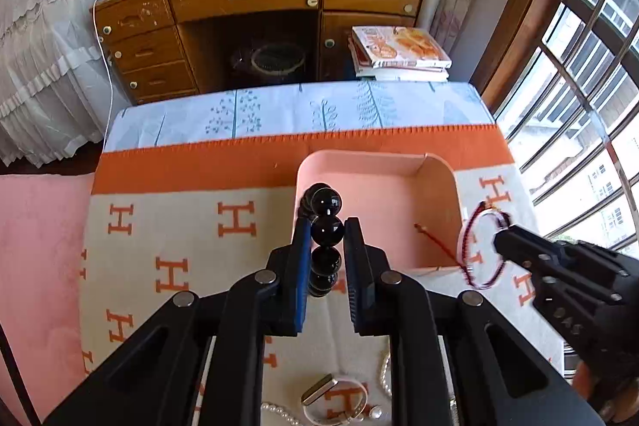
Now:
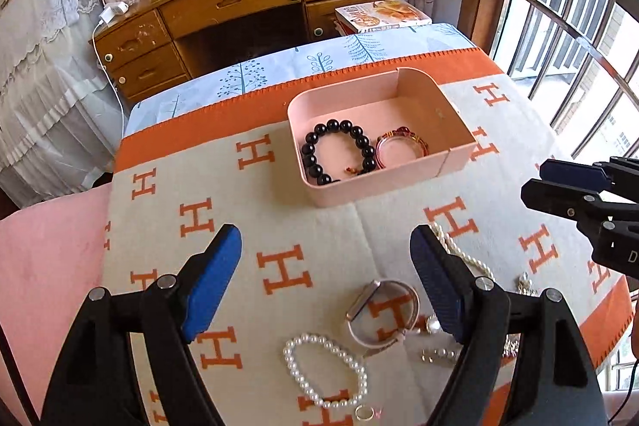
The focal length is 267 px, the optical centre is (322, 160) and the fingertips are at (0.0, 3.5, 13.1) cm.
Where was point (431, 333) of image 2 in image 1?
[373, 419]
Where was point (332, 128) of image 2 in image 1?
[322, 214]
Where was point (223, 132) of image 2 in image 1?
[206, 183]
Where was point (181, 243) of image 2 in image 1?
[155, 298]
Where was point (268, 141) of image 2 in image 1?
[252, 209]
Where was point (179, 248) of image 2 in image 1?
[153, 303]
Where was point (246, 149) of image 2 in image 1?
[227, 213]
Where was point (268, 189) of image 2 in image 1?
[246, 266]
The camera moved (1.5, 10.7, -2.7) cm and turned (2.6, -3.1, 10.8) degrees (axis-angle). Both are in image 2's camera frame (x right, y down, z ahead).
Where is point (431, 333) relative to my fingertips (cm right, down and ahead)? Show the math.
In image 1: (373, 419)
Lens distortion: too large to triangulate
Estimated depth ≈ 18.5 cm
Right of the camera ≈ 9.7 cm
Down from the camera ≈ 15.4 cm
Offset = (right, down, depth) − fingertips = (9.7, 15.4, 18.5) − (0.0, 3.5, 13.1) = (9.7, 11.9, 5.4) cm
Would closing now pinch that exact spot? no
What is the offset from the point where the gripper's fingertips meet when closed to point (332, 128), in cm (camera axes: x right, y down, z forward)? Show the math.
In image 1: (322, 214)
Lens distortion: small
Without the rotation = (322, 214) rotated by (-2.6, 3.1, -10.8) degrees = (348, 224)
Shift in y = 224 − 128 = 96 px
Pixels from centre = 224 − 160 = 64 px
Depth = (focal length × move down − pixels from centre × move ahead) / shift = (267 × 10.7 − 64 × (-2.7)) / 96 = (2856.9 − (-172.8)) / 96 = 3029.7 / 96 = 31.6 cm
Right of the camera = (x − centre x) × depth / focal length = (332 − 322) × 31.6 / 267 = 1.2 cm
Down from the camera = (y − centre y) × depth / focal length = (128 − 160) × 31.6 / 267 = -3.8 cm
Offset = (right, down, depth) − fingertips = (1.2, -3.8, 31.6) − (0.0, 3.5, 13.1) = (1.2, -7.3, 18.5) cm
Would closing now pinch that exact spot? no
